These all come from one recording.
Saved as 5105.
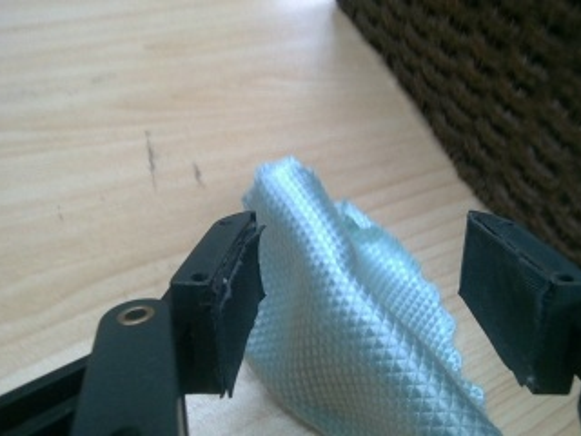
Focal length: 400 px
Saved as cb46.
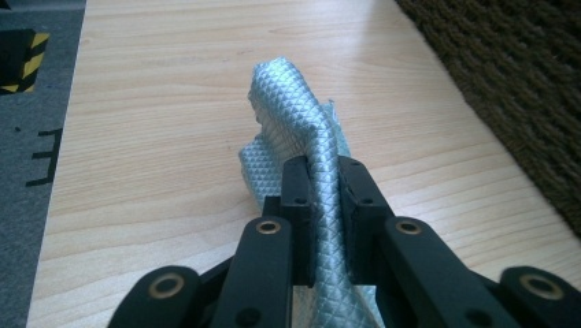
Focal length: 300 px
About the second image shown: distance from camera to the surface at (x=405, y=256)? 60 millimeters
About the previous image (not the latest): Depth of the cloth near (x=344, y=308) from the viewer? 102 millimeters
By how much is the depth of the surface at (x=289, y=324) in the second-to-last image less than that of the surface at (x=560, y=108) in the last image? 62 millimeters
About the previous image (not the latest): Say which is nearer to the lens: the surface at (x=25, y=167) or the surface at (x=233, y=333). The surface at (x=233, y=333)
